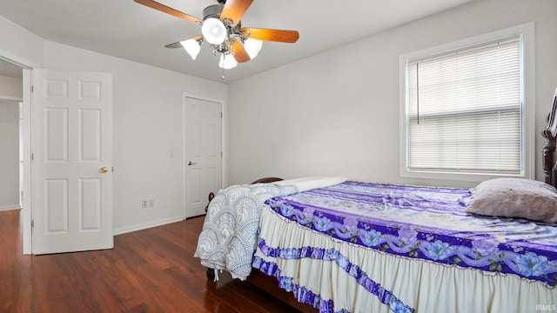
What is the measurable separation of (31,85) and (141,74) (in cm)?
125

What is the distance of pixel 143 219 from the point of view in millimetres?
3729

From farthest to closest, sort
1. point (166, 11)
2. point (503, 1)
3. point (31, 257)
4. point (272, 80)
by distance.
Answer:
point (272, 80)
point (31, 257)
point (503, 1)
point (166, 11)

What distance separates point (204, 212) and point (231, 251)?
9.52 feet

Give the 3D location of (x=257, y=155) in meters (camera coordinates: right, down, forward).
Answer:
(-0.37, -0.02, 4.29)

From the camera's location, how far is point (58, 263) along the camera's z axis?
2566 mm

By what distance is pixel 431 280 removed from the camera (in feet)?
3.76

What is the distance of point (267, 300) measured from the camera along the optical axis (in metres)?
1.89

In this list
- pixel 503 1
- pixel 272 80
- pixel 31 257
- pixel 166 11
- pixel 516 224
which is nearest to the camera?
pixel 516 224

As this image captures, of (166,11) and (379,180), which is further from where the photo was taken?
(379,180)

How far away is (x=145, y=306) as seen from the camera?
1803 millimetres

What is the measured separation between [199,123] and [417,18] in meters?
3.51

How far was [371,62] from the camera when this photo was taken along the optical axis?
2898mm

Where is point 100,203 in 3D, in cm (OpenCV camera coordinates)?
(-217, 57, 302)

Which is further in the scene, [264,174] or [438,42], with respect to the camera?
[264,174]

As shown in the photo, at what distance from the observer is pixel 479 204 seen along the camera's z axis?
1.45 metres

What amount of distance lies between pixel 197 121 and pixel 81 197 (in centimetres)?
206

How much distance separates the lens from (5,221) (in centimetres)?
412

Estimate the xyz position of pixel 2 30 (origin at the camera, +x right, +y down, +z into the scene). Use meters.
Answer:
(-2.70, -1.23, 2.41)

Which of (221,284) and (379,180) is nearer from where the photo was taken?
(221,284)

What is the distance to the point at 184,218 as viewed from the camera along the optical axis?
166 inches

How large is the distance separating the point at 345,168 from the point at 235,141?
2.31 meters

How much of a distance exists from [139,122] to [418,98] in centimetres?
373
